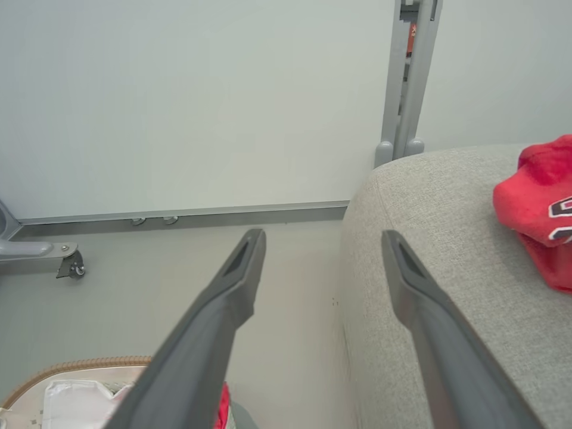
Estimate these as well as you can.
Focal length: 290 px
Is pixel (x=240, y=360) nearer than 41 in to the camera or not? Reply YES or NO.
YES.
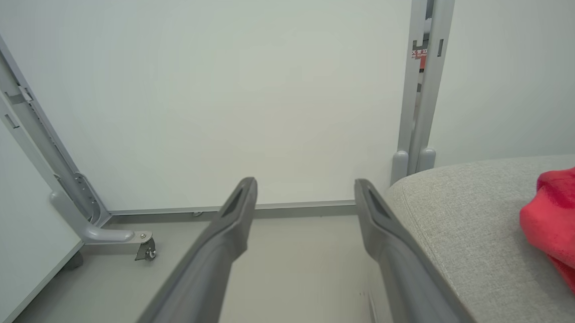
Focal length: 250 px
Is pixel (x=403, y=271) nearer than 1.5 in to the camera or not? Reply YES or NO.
NO.
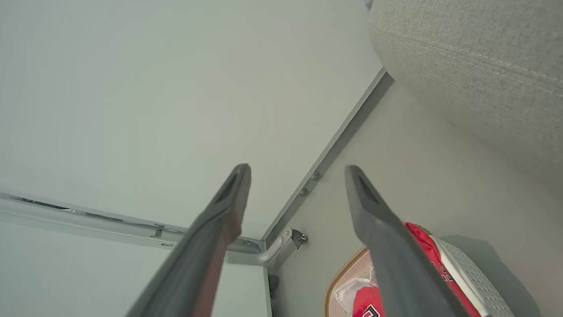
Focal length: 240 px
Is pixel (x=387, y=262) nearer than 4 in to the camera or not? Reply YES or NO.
YES.
